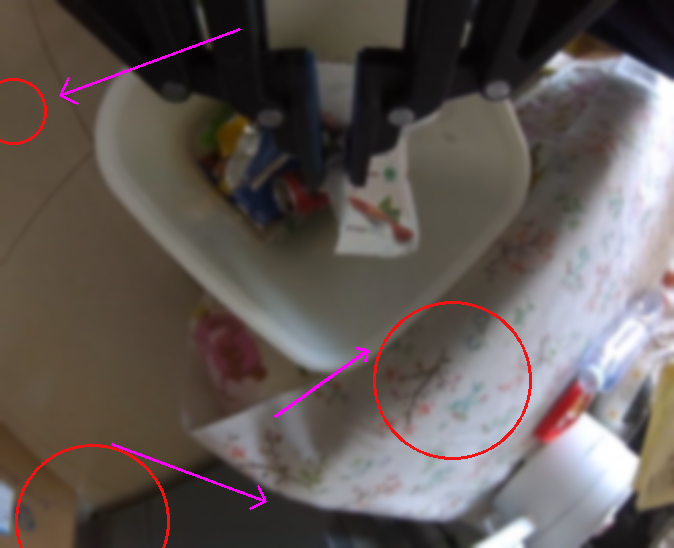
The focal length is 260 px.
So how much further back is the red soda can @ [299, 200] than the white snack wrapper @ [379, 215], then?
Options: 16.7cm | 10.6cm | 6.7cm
16.7cm
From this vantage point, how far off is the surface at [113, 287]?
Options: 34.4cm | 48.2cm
34.4cm
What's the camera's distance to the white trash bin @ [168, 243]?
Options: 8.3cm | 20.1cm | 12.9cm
12.9cm
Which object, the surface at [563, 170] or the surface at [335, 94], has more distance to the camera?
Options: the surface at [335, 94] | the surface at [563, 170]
the surface at [563, 170]
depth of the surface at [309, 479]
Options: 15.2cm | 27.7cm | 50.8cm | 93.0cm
15.2cm
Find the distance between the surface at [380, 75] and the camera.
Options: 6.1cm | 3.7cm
6.1cm
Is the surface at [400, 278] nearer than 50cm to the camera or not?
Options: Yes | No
Yes
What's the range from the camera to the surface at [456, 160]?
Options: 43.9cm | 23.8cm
23.8cm
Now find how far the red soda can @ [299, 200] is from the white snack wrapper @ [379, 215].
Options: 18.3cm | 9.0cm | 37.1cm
18.3cm
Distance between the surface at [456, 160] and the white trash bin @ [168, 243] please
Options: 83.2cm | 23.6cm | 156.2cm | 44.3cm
23.6cm
